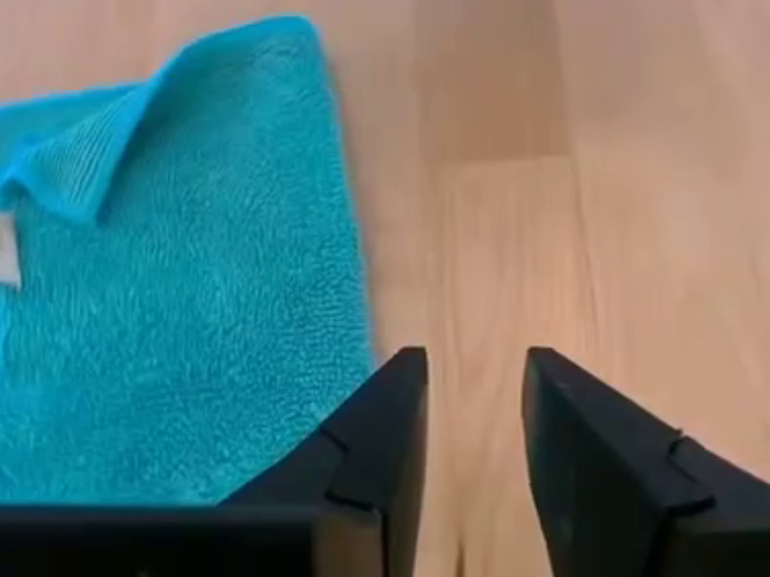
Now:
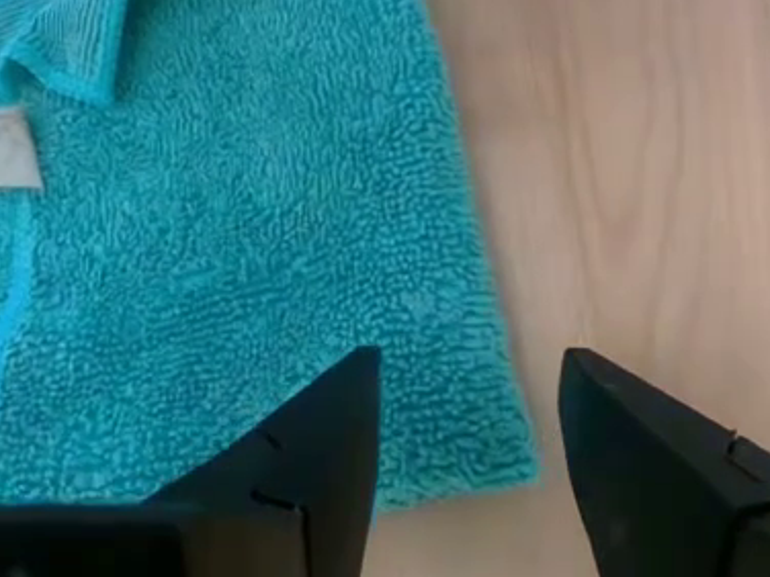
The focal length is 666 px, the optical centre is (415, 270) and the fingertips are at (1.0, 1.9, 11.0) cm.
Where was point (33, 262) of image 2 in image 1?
[3, 346]
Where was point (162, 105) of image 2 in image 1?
[135, 232]
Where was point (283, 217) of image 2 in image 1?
[225, 334]
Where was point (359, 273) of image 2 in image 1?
[280, 384]
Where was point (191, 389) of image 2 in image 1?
[135, 463]
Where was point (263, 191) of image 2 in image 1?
[210, 312]
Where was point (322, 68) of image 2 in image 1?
[269, 226]
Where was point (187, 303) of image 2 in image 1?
[137, 394]
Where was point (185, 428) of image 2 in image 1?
[127, 494]
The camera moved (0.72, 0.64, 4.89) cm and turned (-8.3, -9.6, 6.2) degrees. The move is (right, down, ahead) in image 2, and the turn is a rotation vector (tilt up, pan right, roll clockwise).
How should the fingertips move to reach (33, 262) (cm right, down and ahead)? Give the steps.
In image 1: (3, 346)
Lens distortion: small
Without the rotation = (3, 346) rotated by (8.3, 9.6, -6.2) degrees = (151, 281)
Disparity in x = 151 - 33 = 118 px
Pixels from centre = 151 - 415 = -264 px
Depth = (focal length × move right - pixels from centre × move ahead) / disparity = (666 × 0.72 - (-264) × 4.89) / 118 = (479.52 - (-1290.96)) / 118 = 1770.48 / 118 = 15.0 cm
Right of the camera = (x - centre x) × depth / focal length = (33 - 415) × 15.0 / 666 = -8.6 cm
Down from the camera = (y - centre y) × depth / focal length = (262 - 270) × 15.0 / 666 = -0.2 cm
Offset = (right, down, depth) - fingertips = (-8.6, -0.2, 15.0) - (1.0, 1.9, 11.0) = (-9.6, -2.1, 4.0) cm
Between the fingers? no
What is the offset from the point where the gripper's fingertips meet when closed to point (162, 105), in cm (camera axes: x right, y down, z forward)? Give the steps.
In image 1: (135, 232)
Lens distortion: small
Without the rotation = (135, 232) rotated by (8.3, 9.6, -6.2) degrees = (248, 162)
Disparity in x = 248 - 162 = 86 px
Pixels from centre = 248 - 415 = -167 px
Depth = (focal length × move right - pixels from centre × move ahead) / disparity = (666 × 0.72 - (-167) × 4.89) / 86 = (479.52 - (-816.63)) / 86 = 1296.15 / 86 = 15.1 cm
Right of the camera = (x - centre x) × depth / focal length = (162 - 415) × 15.1 / 666 = -5.7 cm
Down from the camera = (y - centre y) × depth / focal length = (105 - 270) × 15.1 / 666 = -3.7 cm
Offset = (right, down, depth) - fingertips = (-5.7, -3.7, 15.1) - (1.0, 1.9, 11.0) = (-6.7, -5.6, 4.1) cm
Between the fingers? no
